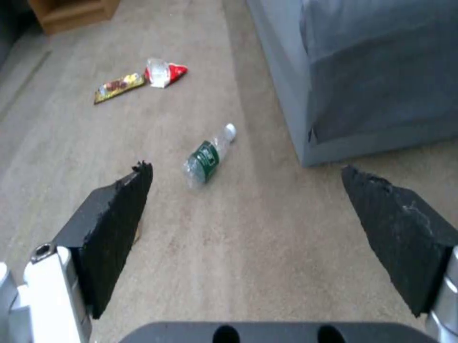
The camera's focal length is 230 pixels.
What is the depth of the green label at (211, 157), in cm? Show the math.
Real size ≈ 4.9 cm
Edge pixels: (200, 163), (218, 155)
Size in pixels = √((218 - 200)² + (163 - 155)²) = 20 px
Depth = focal length × real size / size in pixels = 230 × 4.9 / 20 = 56.4 cm
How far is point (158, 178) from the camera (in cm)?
63.0
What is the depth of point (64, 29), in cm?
140.0
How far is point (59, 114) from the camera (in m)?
0.889
